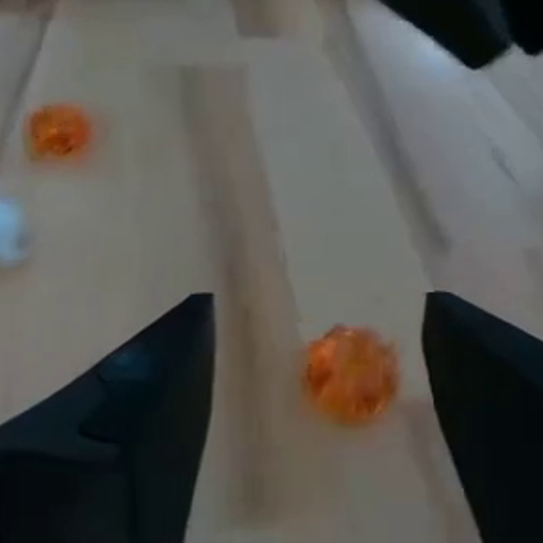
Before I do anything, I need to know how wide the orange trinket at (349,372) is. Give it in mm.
24

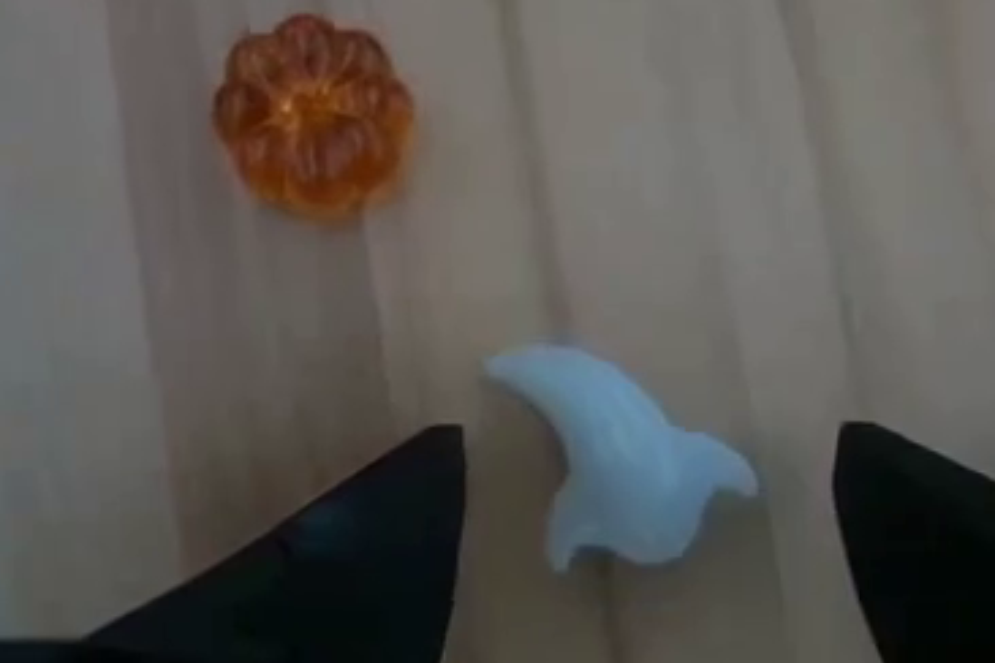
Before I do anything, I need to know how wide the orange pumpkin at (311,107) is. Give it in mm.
22

